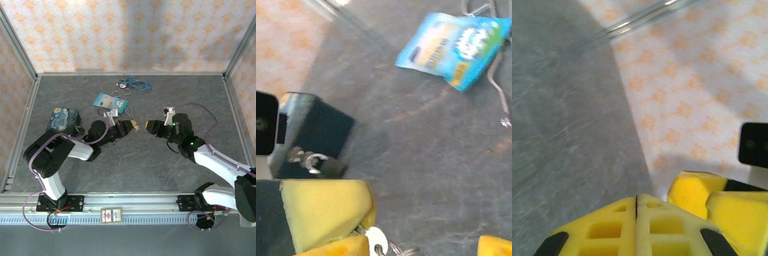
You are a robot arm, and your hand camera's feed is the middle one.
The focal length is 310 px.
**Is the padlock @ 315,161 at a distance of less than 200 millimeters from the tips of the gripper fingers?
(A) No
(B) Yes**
A

